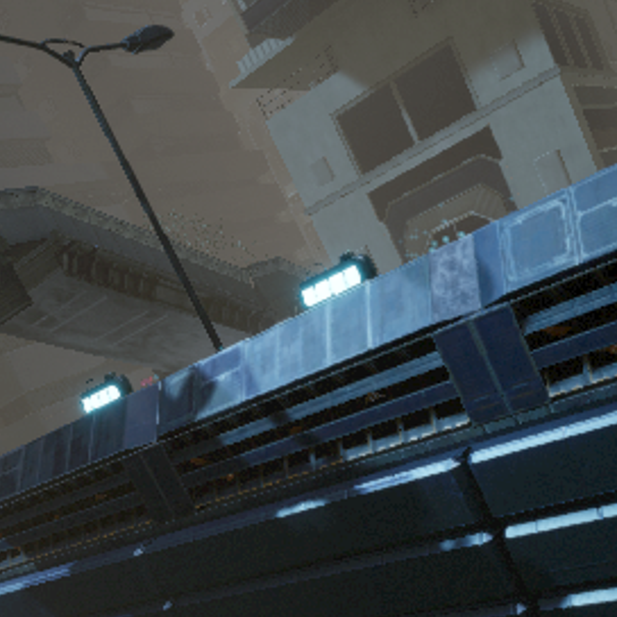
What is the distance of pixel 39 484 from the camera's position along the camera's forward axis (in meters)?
13.4

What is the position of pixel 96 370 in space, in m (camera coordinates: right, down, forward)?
(-10.83, 3.65, 42.18)

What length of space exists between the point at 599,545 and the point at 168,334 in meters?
17.0

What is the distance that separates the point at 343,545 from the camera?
8959 mm

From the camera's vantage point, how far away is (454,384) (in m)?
7.93

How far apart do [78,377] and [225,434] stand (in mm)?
32695

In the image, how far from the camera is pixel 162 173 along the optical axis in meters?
49.7

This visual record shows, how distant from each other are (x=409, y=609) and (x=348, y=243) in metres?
23.7

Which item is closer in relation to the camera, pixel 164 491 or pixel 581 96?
pixel 164 491

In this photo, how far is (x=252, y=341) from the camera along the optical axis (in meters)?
10.4

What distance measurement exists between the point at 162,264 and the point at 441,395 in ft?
44.1

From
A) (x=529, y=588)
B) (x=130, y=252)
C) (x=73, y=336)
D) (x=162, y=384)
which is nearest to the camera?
(x=529, y=588)

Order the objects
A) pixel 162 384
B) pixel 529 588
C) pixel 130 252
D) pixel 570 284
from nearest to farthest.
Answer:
pixel 570 284
pixel 529 588
pixel 162 384
pixel 130 252

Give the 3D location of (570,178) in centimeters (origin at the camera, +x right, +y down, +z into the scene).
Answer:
(932, -461, 2511)

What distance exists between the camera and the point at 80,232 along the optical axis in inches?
749

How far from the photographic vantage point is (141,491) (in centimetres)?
1170

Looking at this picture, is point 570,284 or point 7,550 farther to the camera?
point 7,550

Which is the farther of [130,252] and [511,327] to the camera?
[130,252]

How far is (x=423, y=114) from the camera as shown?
28.2 m

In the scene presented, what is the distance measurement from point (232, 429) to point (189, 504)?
1.66 meters

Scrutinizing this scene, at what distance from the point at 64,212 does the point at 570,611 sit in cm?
1530

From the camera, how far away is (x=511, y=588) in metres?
7.68

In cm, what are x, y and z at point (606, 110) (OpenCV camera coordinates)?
(1195, -790, 2829)
